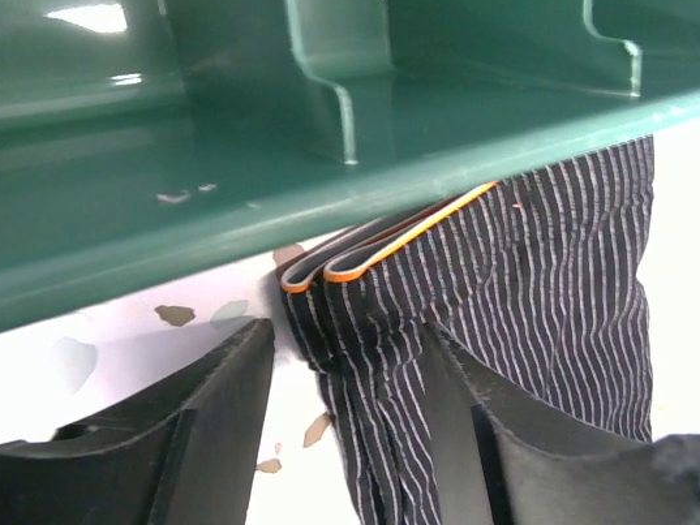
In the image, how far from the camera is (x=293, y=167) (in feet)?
0.217

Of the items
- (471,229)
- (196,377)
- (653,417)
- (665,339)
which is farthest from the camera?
(653,417)

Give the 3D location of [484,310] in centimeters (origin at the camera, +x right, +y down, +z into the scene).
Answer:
(4.9, 1.7, 18.2)

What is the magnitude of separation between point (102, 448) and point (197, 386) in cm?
3.4

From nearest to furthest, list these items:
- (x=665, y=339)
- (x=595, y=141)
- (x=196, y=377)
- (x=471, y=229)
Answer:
(x=595, y=141) < (x=196, y=377) < (x=471, y=229) < (x=665, y=339)

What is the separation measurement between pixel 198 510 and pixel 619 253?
189 millimetres

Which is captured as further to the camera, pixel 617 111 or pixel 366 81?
pixel 366 81

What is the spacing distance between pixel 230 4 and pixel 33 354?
94 millimetres

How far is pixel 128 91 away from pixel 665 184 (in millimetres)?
245

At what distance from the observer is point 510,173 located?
7.2cm

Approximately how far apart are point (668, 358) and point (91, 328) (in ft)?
1.035

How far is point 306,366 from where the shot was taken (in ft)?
0.539

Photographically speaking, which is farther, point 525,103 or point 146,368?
point 146,368

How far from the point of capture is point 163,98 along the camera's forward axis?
11.9 centimetres

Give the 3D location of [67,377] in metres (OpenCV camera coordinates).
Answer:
(-0.069, 0.028, 0.128)

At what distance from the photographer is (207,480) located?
0.090 m

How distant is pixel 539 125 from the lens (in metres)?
0.076

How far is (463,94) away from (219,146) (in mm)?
52

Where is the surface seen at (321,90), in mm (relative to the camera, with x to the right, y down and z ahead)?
(-4, -22, 63)

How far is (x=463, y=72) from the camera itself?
12.2 centimetres

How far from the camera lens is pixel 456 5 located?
0.388 feet

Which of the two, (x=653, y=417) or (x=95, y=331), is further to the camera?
(x=653, y=417)

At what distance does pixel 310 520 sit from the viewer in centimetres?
18.6
